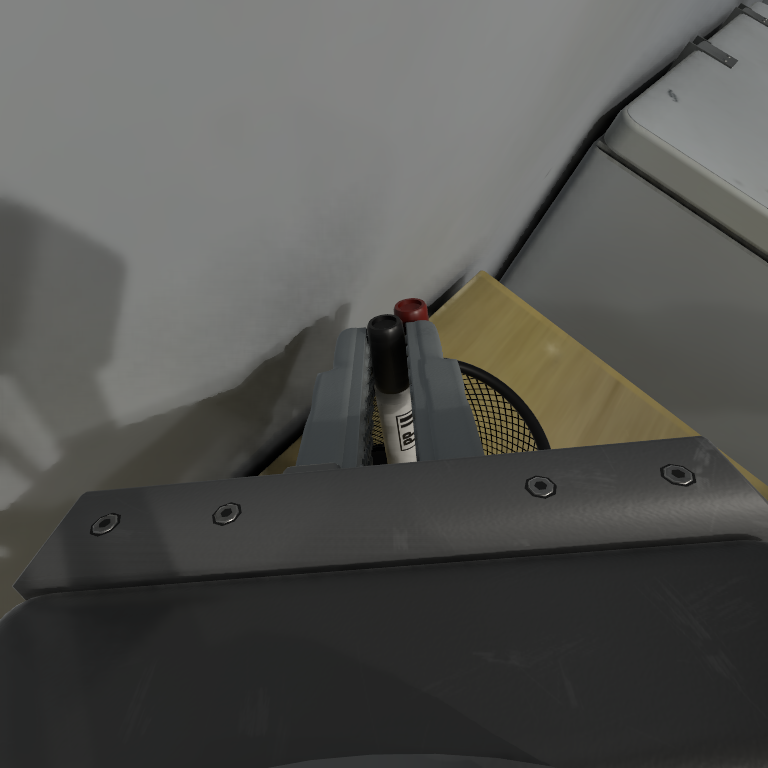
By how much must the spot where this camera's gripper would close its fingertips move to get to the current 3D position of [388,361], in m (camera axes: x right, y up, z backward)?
(0.000, -0.005, 0.010)

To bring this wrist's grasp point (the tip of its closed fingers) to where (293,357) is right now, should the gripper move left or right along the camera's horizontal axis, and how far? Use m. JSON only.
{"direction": "left", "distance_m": 0.042}

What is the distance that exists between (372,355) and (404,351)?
0.037 ft

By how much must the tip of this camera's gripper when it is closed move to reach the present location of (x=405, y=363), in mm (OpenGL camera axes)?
(6, -6, 6)

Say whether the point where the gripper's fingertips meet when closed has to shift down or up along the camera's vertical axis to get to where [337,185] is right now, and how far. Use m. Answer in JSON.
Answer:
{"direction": "up", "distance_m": 0.046}

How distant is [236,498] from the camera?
7.6 centimetres

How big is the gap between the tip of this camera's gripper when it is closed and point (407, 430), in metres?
0.033

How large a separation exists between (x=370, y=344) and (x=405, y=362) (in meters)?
0.014

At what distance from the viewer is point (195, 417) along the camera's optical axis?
6.38 inches

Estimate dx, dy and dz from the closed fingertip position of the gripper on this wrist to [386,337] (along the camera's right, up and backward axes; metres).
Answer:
(-0.001, 0.003, 0.015)

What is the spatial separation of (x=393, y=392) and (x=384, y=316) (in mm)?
27

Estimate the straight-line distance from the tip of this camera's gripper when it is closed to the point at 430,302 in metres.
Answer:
0.207

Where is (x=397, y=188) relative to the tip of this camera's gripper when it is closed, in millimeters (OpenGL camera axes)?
(3, 60, -4)

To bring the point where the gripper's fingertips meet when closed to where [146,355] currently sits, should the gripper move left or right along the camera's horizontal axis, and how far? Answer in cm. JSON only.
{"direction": "left", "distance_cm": 6.3}

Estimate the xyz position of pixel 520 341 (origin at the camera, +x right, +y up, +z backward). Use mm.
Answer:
(107, 33, -351)

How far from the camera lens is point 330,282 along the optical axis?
17.7cm

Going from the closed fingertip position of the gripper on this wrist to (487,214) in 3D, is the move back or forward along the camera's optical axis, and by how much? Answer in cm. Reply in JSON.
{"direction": "forward", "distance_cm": 14.9}

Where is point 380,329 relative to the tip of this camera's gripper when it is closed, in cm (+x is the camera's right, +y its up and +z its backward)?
(-0.3, 0.5, 1.5)

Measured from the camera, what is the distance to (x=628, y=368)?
0.520 meters

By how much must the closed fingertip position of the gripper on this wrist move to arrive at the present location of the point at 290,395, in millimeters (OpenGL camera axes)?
(-51, -19, -70)
